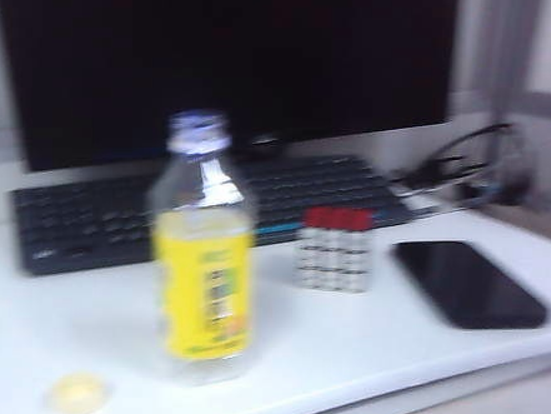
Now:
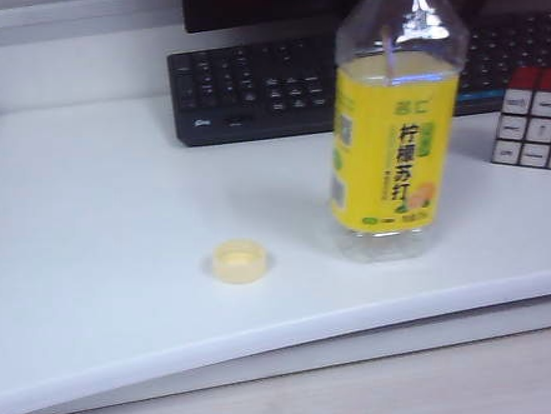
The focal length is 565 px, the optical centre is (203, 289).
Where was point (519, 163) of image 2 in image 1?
[317, 287]
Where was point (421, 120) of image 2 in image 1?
[226, 266]
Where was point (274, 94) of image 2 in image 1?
[113, 227]
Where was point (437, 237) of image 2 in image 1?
[255, 357]
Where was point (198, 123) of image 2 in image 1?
[40, 254]
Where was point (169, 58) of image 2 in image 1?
[10, 193]
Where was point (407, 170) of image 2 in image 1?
[220, 306]
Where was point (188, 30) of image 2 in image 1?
[30, 169]
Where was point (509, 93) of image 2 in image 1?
[303, 230]
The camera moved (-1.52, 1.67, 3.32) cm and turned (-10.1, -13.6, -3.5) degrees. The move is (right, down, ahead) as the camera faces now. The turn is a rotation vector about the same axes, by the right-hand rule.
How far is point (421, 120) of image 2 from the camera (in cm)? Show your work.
Match in image 1: (226, 266)
Lens distortion: small
Corrected for the turn = (226, 266) rotated by (10.1, 13.6, 3.5) degrees = (371, 167)
Shift in x = 371 − 421 = -50 px
Pixels from centre = 371 − 203 = 168 px
Depth = (focal length × move right − pixels from centre × move ahead) / shift = (565 × (-1.52) − 168 × 3.32) / (-50) = (-858.8 − 557.76) / (-50) = -1416.56 / (-50) = 28.3 cm
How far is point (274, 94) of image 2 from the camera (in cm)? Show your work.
Match in image 1: (113, 227)
Lens distortion: small
Corrected for the turn = (113, 227) rotated by (10.1, 13.6, 3.5) degrees = (255, 122)
Shift in y = 122 − 94 = 28 px
Pixels from centre = 122 − 289 = -167 px
Depth = (focal length × move down − pixels from centre × move ahead) / shift = (565 × 1.67 − (-167) × 3.32) / 28 = (943.55 − (-554.44)) / 28 = 1497.99 / 28 = 53.5 cm
